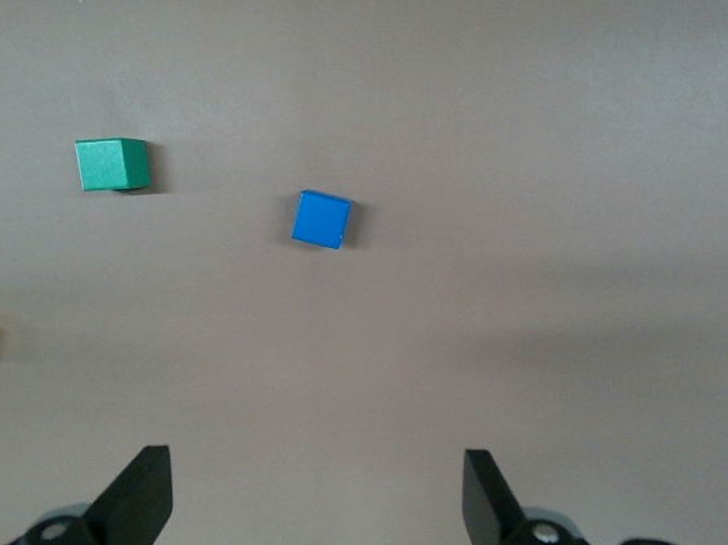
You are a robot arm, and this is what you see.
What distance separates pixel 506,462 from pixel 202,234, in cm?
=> ~45.0 cm.
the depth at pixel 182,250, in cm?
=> ~56.0 cm.
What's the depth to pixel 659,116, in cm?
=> ~51.5 cm.
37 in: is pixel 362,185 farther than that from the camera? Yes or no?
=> No.
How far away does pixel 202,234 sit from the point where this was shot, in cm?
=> ~55.6 cm.
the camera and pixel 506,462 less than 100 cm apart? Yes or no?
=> Yes.
